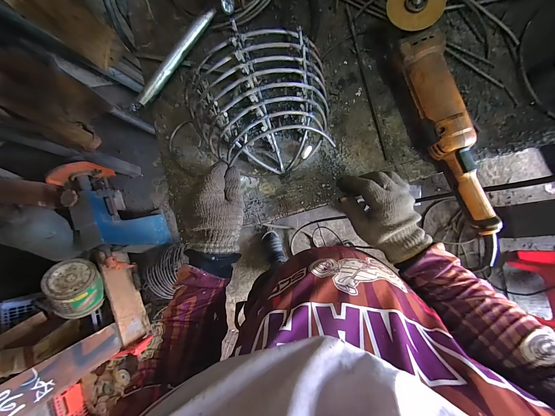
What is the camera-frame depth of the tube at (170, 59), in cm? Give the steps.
Opposite edges: (211, 8), (137, 109)
True size across the line of sight ≈ 22.6 cm
Size in the image = √((211 − 137)² + (109 − 8)²) = 125 px
Focal length ≈ 240 px
Distance from the camera = focal length × true size / size in the image = 240 × 22.6 / 125 = 43.4 cm
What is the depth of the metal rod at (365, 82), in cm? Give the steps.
Opposite edges: (345, 3), (385, 161)
True size across the line of sight ≈ 28.9 cm
Size in the image = √((385 − 345)² + (161 − 3)²) = 163 px
Distance from the camera = focal length × true size / size in the image = 240 × 28.9 / 163 = 42.6 cm
